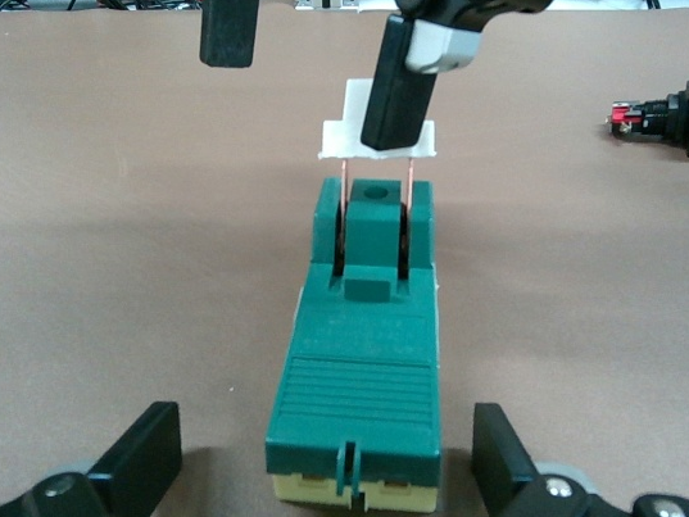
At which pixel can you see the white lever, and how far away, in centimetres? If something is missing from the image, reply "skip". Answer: (340, 125), 18 cm
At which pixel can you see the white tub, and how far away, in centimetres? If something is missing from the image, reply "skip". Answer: skip
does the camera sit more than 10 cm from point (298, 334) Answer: yes
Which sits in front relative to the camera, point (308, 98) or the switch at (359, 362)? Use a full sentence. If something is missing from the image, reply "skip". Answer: Comparing point (308, 98) with the switch at (359, 362), the nearer to the camera is the switch at (359, 362).
